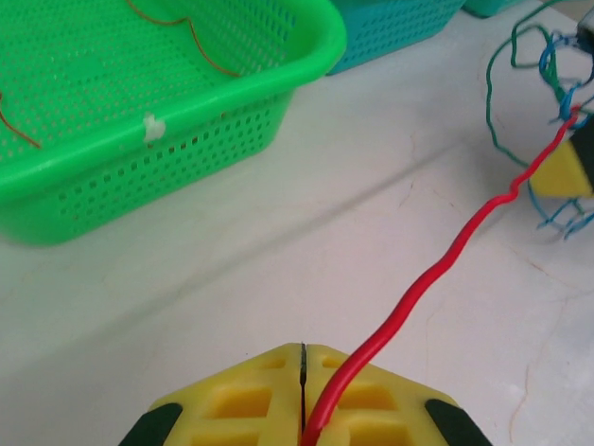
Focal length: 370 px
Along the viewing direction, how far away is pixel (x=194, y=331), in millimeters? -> about 208 millimeters
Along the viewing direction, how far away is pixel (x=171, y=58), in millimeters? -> about 331 millimeters
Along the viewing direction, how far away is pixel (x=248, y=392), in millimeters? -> about 72 millimeters
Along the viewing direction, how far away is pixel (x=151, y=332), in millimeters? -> about 204 millimeters
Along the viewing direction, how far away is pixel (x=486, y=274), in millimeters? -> about 259 millimeters
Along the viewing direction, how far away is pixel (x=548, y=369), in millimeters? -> about 226 millimeters
